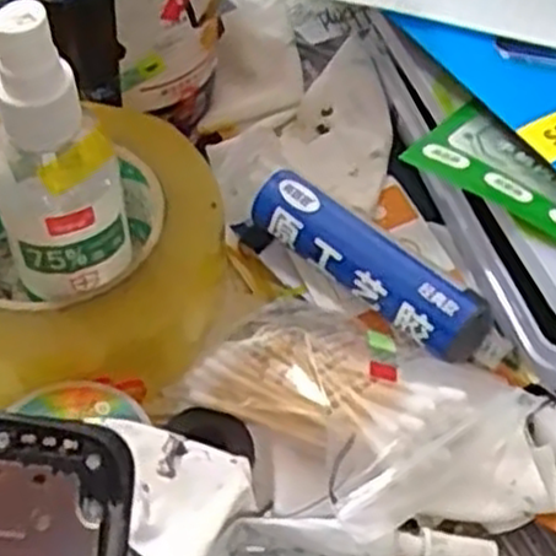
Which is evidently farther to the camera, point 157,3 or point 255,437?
point 157,3

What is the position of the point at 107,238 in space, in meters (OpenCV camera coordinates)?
(-0.054, -0.012, 0.279)

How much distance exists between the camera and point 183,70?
0.364 m

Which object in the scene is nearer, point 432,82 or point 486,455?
point 486,455

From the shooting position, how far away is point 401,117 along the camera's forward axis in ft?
1.247

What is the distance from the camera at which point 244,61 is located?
40.3cm

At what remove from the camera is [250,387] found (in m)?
0.288

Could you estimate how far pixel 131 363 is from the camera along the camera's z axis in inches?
11.96

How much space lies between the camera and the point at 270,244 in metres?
0.343

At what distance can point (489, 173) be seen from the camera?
0.993 feet

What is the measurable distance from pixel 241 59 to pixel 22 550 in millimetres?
299

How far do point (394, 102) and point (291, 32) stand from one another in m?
0.056

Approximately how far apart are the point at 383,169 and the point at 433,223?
0.030 metres

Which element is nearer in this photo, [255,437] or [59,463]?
[59,463]

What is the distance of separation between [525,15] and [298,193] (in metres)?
0.120

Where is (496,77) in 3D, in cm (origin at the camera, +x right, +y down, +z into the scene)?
(8.0, -7.4, 33.2)

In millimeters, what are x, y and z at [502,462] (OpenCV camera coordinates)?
(70, 57, 280)

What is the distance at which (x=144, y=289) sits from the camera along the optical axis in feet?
0.970

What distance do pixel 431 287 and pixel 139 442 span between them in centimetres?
10.6

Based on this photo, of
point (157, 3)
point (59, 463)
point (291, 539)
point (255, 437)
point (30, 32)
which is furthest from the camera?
point (157, 3)

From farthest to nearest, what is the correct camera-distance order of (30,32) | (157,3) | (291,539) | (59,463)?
1. (157,3)
2. (291,539)
3. (30,32)
4. (59,463)

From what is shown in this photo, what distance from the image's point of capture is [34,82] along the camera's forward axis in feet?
0.754

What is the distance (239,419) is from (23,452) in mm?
148
